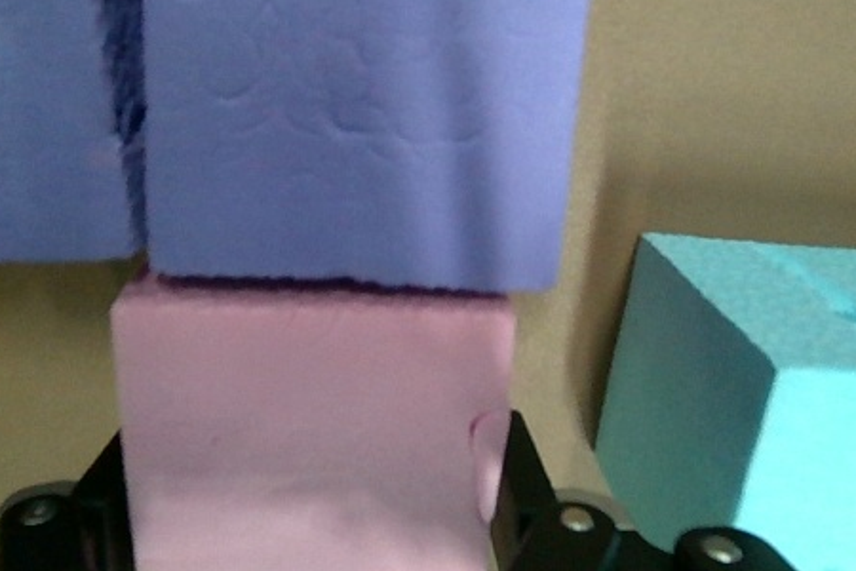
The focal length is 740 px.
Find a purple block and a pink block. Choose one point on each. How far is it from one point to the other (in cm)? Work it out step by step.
Purple block: pixel (366, 16), depth ≈ 9.5 cm
Pink block: pixel (316, 433), depth ≈ 11.8 cm
Difference across the image ≈ 6.2 cm
Depth difference = 11.8 − 9.5 = 2.3 cm
Straight-line distance = √(difference across the image² + depth difference²) = √(6.2² + 2.3²) = 6.6 cm
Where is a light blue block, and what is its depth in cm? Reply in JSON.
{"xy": [794, 387], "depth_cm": 11.3}
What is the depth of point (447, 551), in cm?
12.7
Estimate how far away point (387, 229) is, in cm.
10.4
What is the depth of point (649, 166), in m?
0.163
